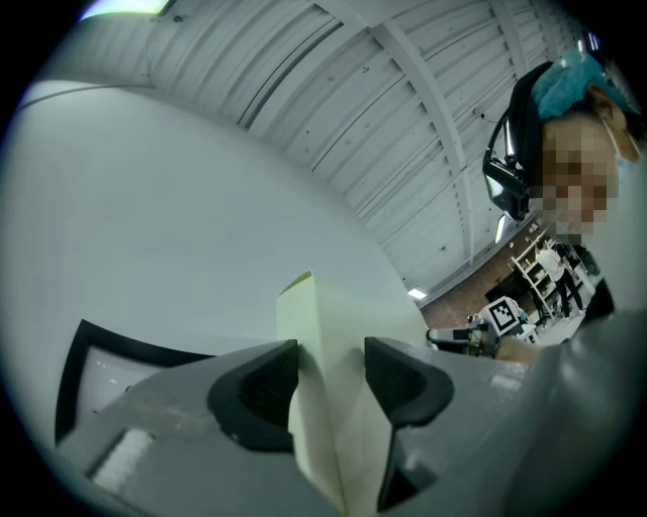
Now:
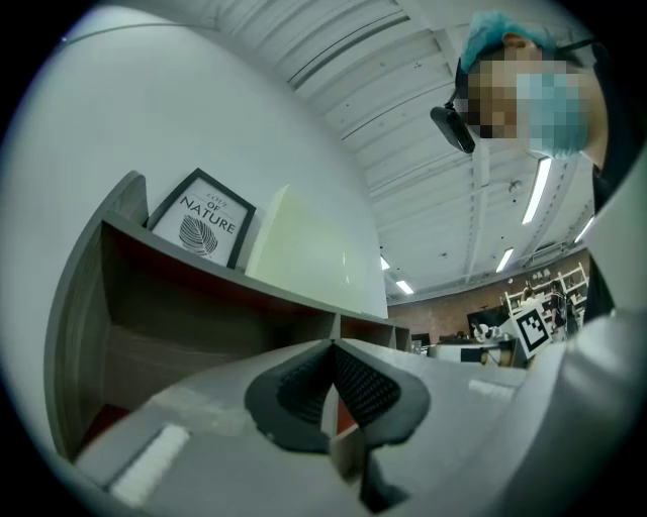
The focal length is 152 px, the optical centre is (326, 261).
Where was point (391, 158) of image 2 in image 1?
[367, 174]
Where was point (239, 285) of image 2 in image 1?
moved
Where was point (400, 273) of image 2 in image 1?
[408, 282]
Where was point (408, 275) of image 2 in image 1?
[417, 280]
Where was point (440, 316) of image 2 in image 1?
[459, 307]
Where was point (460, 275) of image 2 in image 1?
[463, 260]
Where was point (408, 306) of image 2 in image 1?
[426, 309]
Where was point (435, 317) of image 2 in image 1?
[455, 310]
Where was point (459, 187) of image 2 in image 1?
[439, 179]
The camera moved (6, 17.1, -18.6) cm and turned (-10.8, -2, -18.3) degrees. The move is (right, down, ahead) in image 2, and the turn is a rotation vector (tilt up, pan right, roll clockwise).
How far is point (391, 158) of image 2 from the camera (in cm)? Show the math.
Match in image 1: (367, 174)
Lens distortion: too large to triangulate
Estimated depth ≈ 137.3 cm
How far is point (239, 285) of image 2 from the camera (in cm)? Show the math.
Match in image 1: it moved, so can't triangulate
Estimated depth ≈ 14.1 cm
